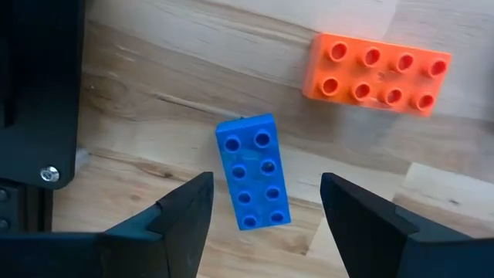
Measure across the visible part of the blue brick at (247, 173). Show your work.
Actual size ≈ 3.2 cm
Edge pixels: (225, 177), (282, 167)
Size in pixels = √((282 - 225)² + (177 - 167)²) = 58 px
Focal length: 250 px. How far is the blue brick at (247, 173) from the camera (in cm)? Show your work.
Depth = focal length · actual size / size in pixels = 250 · 3.2 / 58 = 13.8 cm
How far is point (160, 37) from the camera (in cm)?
14.0
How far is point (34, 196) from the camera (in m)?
0.155
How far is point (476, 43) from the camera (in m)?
0.137
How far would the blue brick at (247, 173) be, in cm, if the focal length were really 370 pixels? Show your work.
Depth = focal length · actual size / size in pixels = 370 · 3.2 / 58 = 20.4 cm
